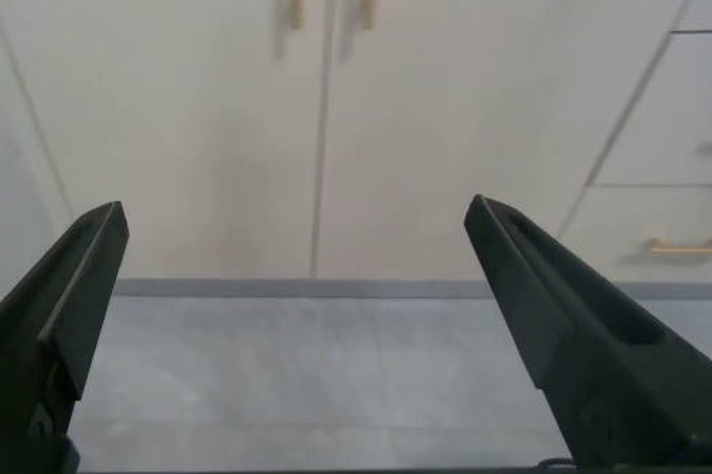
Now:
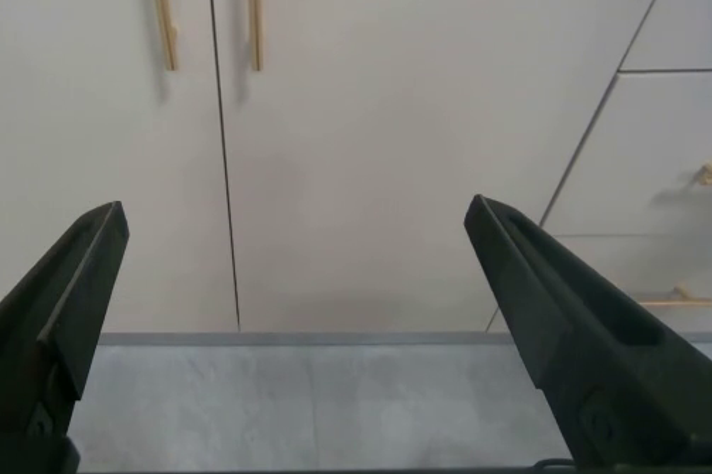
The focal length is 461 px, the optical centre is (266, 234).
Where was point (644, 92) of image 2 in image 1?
[694, 51]
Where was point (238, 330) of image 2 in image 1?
[311, 276]
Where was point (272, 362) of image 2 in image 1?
[335, 312]
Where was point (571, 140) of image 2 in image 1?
[626, 95]
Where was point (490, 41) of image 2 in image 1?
[563, 6]
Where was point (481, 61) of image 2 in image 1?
[555, 23]
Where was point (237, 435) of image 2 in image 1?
[308, 371]
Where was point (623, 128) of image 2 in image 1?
[673, 84]
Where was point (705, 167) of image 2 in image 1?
out of view
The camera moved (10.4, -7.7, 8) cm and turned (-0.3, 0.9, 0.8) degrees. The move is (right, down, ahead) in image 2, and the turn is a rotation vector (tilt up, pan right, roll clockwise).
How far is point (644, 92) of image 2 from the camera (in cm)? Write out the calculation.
Match in image 1: (694, 51)
Lens distortion: small
With the camera's turn undone = (694, 51) rotated by (0.3, -0.9, -0.8) degrees = (679, 45)
Shift in y = 45 − 92 = -47 px
Pixels from centre = 45 − 234 = -189 px
Depth = (focal length × move down − pixels from centre × move ahead) / shift = (461 × (-7.7) − (-189) × 8) / (-47) = (-3549.7 − (-1512)) / (-47) = -2037.7 / (-47) = 43.4 cm
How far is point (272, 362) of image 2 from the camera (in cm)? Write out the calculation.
Match in image 1: (335, 312)
Lens distortion: small
With the camera's turn undone = (335, 312) rotated by (0.3, -0.9, -0.8) degrees = (329, 308)
Shift in x = 329 − 272 = 57 px
Pixels from centre = 329 − 266 = 63 px
Depth = (focal length × move right − pixels from centre × move ahead) / shift = (461 × 10.4 − 63 × 8) / 57 = (4794.4 − 504) / 57 = 4290.4 / 57 = 75.3 cm
